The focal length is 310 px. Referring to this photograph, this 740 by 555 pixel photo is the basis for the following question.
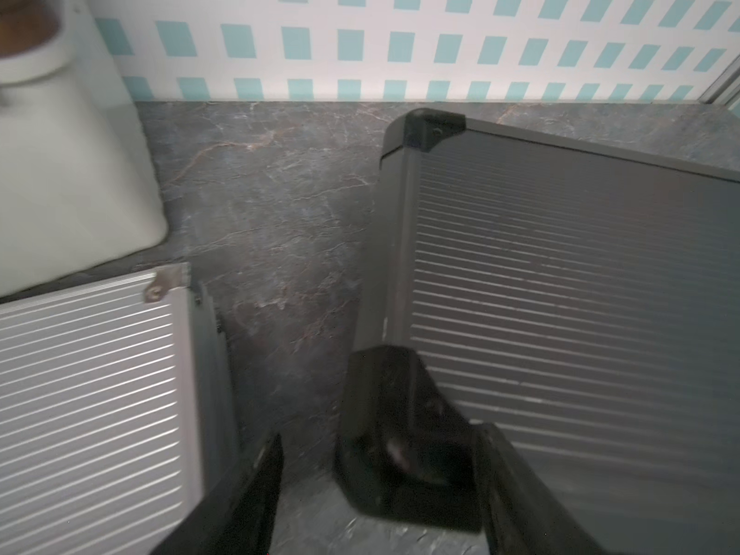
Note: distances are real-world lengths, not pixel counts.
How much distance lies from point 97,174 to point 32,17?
66 millimetres

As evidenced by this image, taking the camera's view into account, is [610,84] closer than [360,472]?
No

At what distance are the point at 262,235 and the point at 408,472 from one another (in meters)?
0.20

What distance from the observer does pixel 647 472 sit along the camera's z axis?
4.26 inches

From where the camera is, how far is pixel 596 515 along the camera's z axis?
0.10 meters

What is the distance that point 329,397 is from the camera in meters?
0.20

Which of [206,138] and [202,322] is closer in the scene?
[202,322]

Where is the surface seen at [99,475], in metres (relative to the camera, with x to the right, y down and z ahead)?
(-0.101, 0.069, 0.120)

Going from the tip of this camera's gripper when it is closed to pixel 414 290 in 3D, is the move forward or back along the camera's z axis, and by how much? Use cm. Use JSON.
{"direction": "forward", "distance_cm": 3.4}

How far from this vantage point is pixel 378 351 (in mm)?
117

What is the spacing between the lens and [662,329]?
0.14 meters

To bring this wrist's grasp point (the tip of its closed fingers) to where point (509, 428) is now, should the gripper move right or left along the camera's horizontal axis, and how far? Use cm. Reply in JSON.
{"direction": "right", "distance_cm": 4.7}

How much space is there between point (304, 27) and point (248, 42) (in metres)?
0.06

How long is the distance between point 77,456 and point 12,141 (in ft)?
0.42

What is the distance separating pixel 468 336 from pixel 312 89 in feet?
1.21

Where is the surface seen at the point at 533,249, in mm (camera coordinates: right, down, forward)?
(80, -13, 150)

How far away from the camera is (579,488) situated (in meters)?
0.10

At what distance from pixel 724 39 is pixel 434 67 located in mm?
437

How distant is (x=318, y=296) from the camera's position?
23.3 centimetres

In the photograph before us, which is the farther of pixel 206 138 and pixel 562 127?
pixel 562 127

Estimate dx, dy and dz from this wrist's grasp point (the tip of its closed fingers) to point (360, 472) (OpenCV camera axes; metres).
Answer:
(-0.005, 0.013, 0.009)

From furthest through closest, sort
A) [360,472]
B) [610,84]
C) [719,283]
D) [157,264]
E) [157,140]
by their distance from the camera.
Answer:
[610,84] → [157,140] → [157,264] → [719,283] → [360,472]

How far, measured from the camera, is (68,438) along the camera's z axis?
125 millimetres

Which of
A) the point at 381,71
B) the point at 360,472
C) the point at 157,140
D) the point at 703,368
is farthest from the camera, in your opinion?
the point at 381,71

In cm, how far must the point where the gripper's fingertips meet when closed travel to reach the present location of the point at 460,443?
2.9

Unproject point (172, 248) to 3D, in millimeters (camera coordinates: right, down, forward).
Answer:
(-151, -21, 240)

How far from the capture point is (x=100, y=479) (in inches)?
4.71
